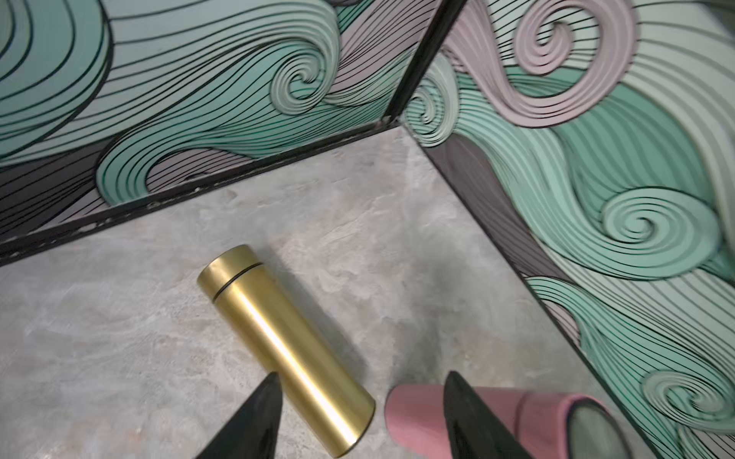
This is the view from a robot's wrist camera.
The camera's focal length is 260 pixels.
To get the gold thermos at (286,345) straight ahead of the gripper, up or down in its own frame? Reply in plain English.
Go down.
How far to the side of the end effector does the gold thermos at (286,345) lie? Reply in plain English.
Close to 0.076 m to the left.
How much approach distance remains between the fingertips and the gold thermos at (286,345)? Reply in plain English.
0.119 m ahead.
